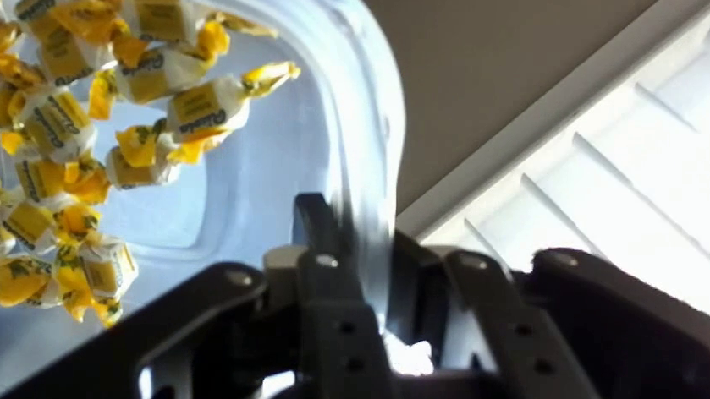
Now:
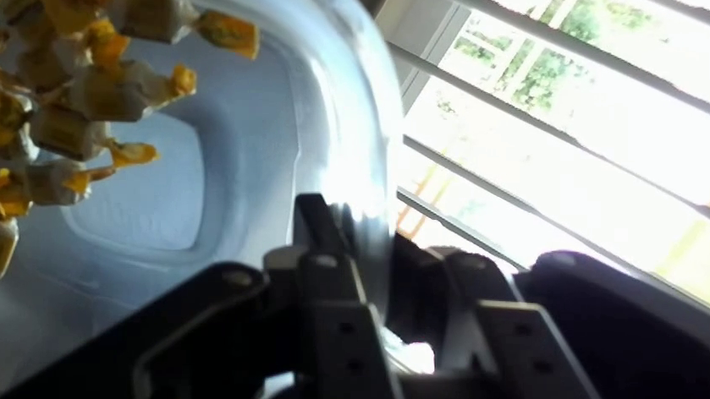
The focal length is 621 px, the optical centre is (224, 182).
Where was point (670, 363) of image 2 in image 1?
on the gripper
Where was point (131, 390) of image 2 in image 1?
on the gripper
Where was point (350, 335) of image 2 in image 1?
on the gripper
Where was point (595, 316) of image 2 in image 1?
on the gripper
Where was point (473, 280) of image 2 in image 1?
on the gripper
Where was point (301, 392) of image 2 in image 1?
on the gripper
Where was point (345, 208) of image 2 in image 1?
moved
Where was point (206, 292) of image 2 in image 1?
on the gripper
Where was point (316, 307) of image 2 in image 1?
on the gripper
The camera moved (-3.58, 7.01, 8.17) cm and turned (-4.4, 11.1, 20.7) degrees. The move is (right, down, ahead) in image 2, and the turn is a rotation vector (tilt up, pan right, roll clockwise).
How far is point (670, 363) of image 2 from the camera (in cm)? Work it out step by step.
Match in image 1: it moves with the camera, so can't triangulate
Estimated depth ~ 9.9 cm
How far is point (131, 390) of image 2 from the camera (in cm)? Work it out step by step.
Match in image 1: it moves with the camera, so can't triangulate
Estimated depth ~ 9.1 cm
